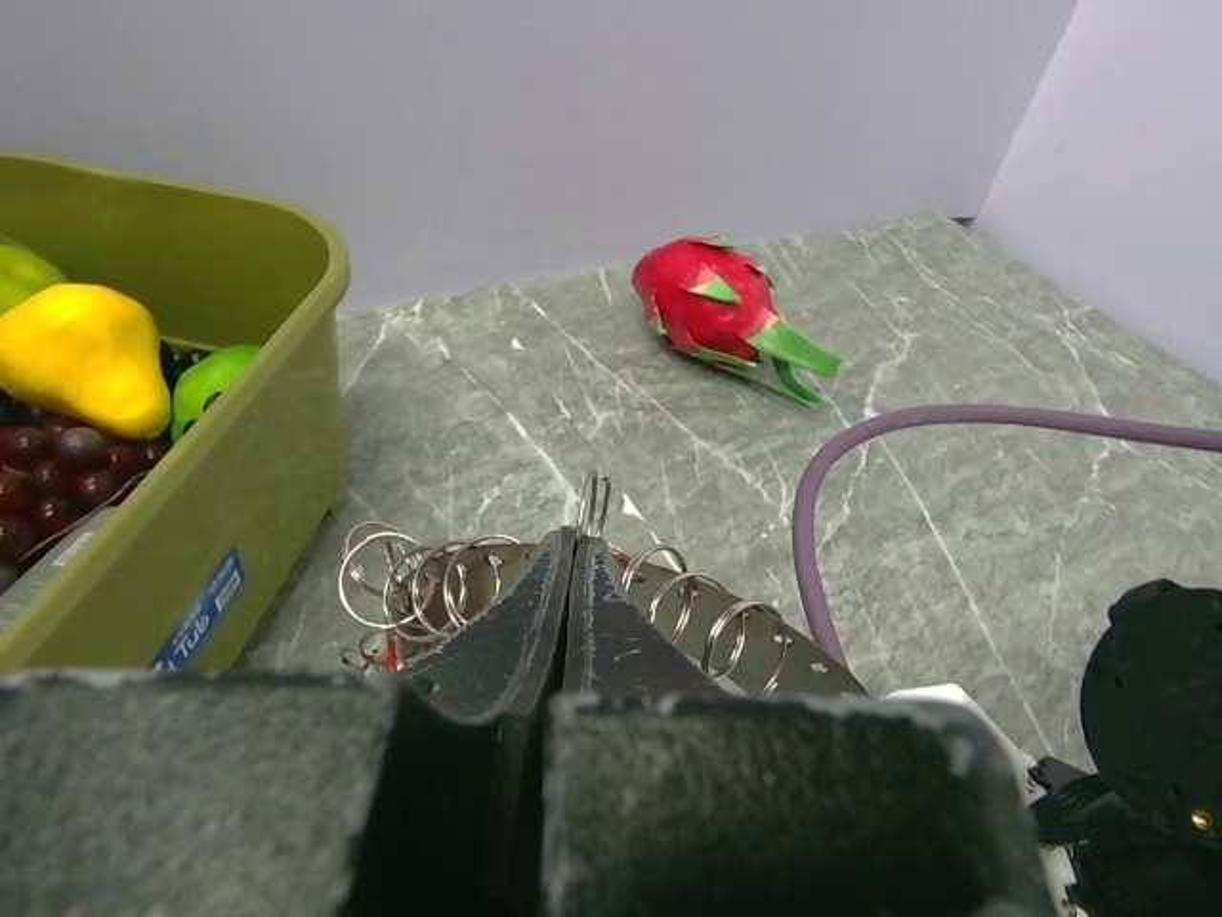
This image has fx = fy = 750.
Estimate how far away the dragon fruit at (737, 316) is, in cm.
60.8
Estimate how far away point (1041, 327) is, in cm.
73.6
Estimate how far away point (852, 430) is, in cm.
57.6
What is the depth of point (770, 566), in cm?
47.8
